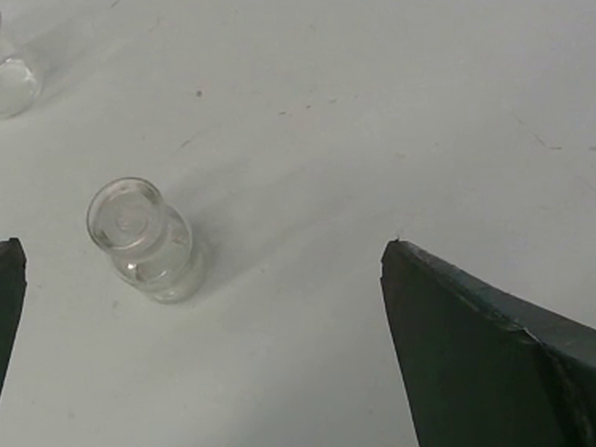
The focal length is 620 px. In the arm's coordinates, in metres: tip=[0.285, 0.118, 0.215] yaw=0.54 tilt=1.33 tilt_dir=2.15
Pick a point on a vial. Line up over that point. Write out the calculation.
Vial: pixel (138, 229)
Spot straight below the gripper: (265, 375)
Gap right in the image ≈ -0.050 m
Gap up in the image ≈ 0.053 m
Image right, in the arm's axes = (cos(yaw), sin(yaw)) = (cos(0.54), sin(0.54)) = (0.858, 0.514)
Image up, in the arm's axes = (-sin(yaw), cos(yaw)) = (-0.514, 0.858)
Move = gap right · image right + gap up · image up = -0.050 · (0.858, 0.514) + 0.053 · (-0.514, 0.858) = (-0.070, 0.020) m
Target = tip + move = (0.285, 0.118) + (-0.070, 0.020) = (0.215, 0.138) m
Length of the move = √((-0.070)² + 0.020²) = 0.073 m
Lined up before moving (within 0.02 m)? 0.073 ≥ 0.02, so no
